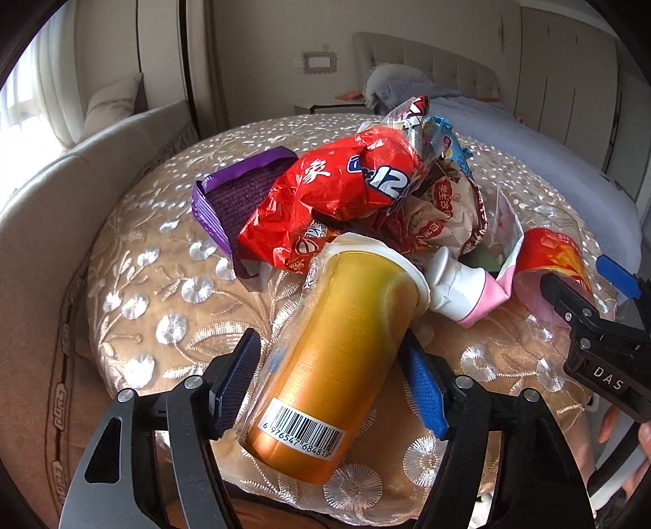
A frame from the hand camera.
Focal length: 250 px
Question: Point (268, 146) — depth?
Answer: Approximately 14.3 in

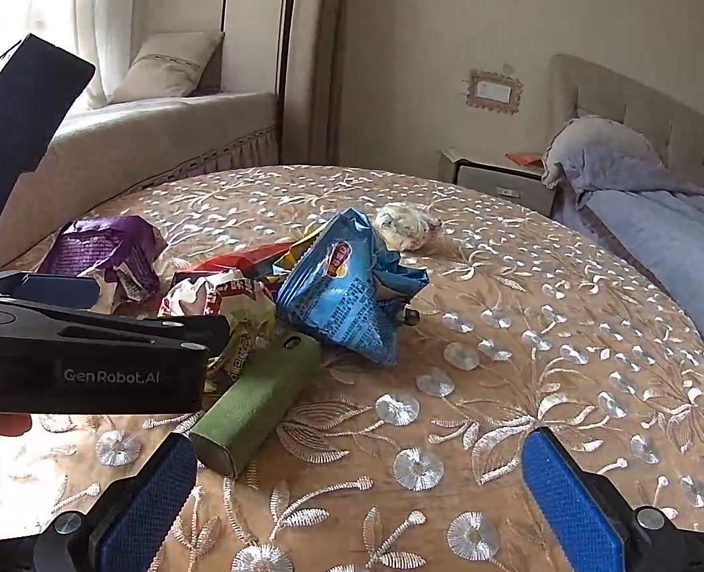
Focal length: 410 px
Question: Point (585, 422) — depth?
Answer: Approximately 8.1 in

